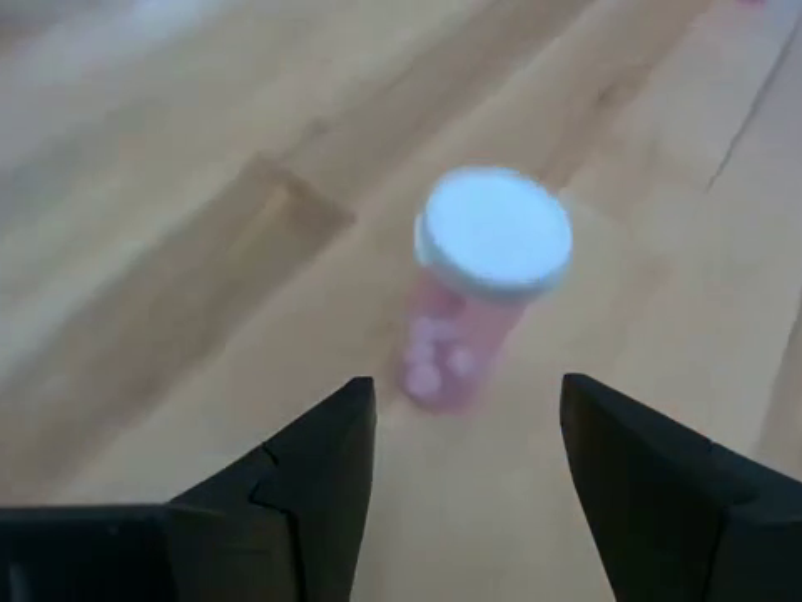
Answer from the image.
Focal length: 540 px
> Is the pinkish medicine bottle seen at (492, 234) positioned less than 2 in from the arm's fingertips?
yes
